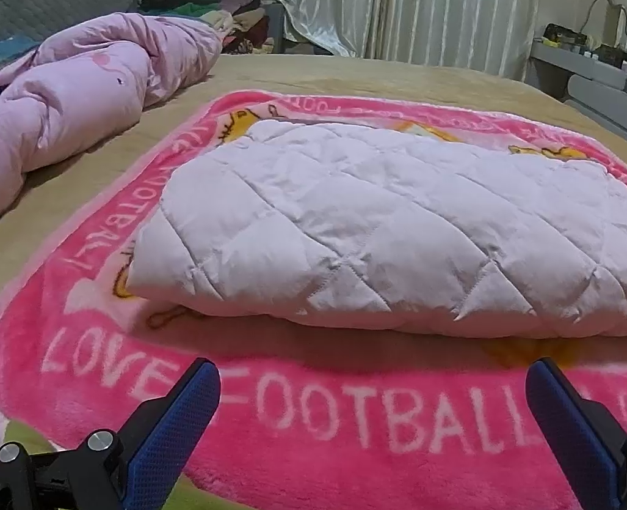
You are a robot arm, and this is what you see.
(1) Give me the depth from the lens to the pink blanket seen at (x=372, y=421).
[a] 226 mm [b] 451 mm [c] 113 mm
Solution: [a]
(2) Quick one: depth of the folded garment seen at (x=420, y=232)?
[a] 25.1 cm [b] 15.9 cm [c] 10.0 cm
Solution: [a]
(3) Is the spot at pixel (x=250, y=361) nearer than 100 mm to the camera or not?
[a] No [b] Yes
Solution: [a]
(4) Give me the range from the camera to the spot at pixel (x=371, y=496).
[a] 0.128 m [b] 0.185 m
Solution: [b]
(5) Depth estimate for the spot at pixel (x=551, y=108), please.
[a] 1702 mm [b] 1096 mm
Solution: [b]
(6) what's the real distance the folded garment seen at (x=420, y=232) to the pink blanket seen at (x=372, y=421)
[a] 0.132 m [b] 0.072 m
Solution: [a]
